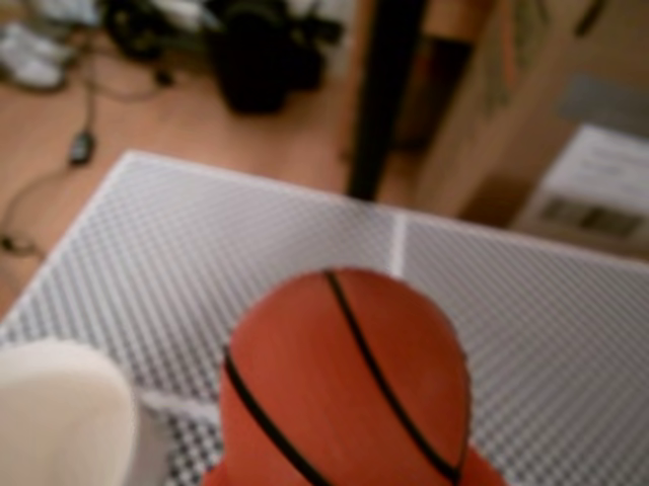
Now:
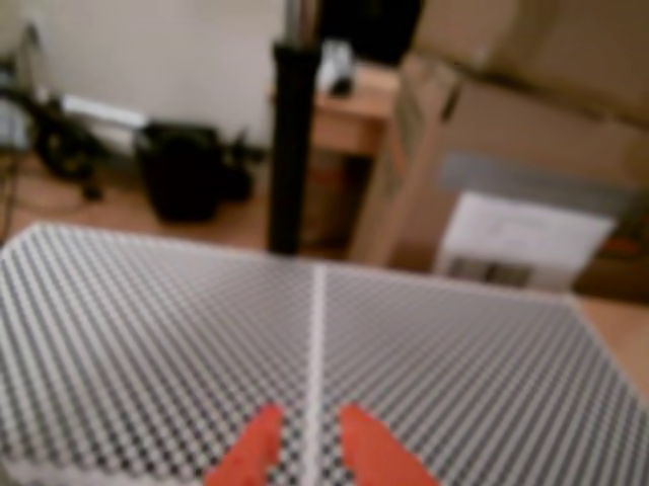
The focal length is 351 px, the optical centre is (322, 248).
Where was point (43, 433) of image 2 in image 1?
[160, 368]
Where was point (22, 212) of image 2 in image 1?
[103, 98]
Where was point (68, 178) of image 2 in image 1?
[139, 59]
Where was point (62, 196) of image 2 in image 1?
[136, 80]
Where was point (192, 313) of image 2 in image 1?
[275, 262]
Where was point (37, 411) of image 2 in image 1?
[153, 347]
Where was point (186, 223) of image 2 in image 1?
[255, 115]
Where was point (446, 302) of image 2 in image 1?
[536, 267]
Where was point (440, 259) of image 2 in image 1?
[536, 198]
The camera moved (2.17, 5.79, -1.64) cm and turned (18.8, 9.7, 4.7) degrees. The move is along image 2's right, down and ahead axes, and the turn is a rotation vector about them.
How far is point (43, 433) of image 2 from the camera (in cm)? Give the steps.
Same point in image 1: (160, 368)
Lens distortion: small
Without the rotation = (160, 368) rotated by (-18.8, -9.7, -4.7) degrees = (53, 566)
Parallax in y = 566 - 433 = 133 px
Pixels from centre = 566 - 248 = 318 px
Depth = (focal length · move down - pixels from centre · move ahead) / parallax = (351 · 5.79 - 318 · (-1.64)) / 133 = (2032.29 - (-521.52)) / 133 = 2553.81 / 133 = 19.2 cm
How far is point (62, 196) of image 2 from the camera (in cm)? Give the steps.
Same point in image 1: (136, 80)
Lens distortion: small
Without the rotation = (136, 80) rotated by (-18.8, -9.7, -4.7) degrees = (65, 214)
Parallax in y = 214 - 196 = 18 px
Pixels from centre = 214 - 248 = -34 px
Depth = (focal length · move down - pixels from centre · move ahead) / parallax = (351 · 5.79 - (-34) · (-1.64)) / 18 = (2032.29 - 55.76) / 18 = 1976.53 / 18 = 109.8 cm
